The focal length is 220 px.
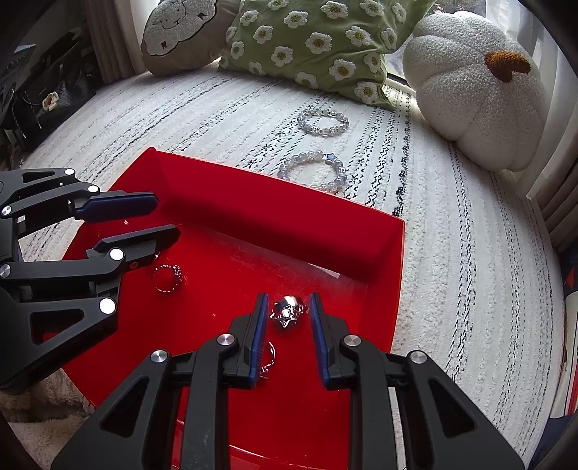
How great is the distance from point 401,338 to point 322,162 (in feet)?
0.623

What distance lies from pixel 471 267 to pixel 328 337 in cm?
20.4

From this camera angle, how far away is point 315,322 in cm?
9.4

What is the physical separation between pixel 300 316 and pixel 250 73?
1.653ft

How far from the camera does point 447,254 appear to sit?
7.16 inches

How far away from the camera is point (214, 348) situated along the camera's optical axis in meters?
0.070

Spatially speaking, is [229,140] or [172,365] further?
[229,140]

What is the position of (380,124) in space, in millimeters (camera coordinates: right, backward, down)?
(148, -297, -184)

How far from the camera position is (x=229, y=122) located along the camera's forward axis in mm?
270

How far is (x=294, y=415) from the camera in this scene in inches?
4.40

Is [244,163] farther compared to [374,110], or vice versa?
[374,110]

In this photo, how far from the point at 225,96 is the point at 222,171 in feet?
0.889

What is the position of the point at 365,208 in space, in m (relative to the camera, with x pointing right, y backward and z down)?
(0.048, -0.132, -0.020)

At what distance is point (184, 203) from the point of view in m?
0.188

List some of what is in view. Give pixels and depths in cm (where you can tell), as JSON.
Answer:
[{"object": "red tray", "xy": [282, 203], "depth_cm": 15.3}, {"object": "silver star ring", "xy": [287, 311]}, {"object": "dark bag", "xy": [43, 98]}]

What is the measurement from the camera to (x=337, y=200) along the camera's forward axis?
135 millimetres

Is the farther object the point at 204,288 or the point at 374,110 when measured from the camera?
the point at 374,110

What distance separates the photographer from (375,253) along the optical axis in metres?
0.155
